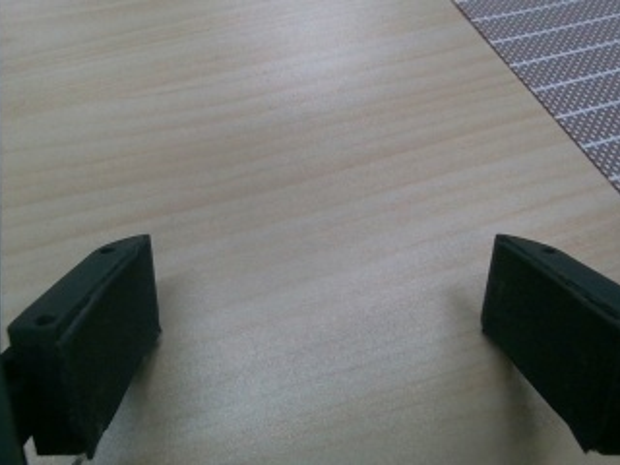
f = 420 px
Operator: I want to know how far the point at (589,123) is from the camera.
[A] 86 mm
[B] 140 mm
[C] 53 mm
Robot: B
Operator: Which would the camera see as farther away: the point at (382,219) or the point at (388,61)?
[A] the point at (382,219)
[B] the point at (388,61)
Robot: B
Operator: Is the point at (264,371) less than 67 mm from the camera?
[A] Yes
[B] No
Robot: B
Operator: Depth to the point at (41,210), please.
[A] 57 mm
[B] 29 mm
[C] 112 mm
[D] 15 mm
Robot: C
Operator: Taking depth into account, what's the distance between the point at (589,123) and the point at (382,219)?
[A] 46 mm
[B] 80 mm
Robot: B
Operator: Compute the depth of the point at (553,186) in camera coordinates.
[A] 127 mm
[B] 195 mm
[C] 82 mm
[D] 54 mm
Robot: A
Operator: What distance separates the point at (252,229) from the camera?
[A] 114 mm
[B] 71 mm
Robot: A
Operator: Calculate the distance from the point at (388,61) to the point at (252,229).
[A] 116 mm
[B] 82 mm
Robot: B
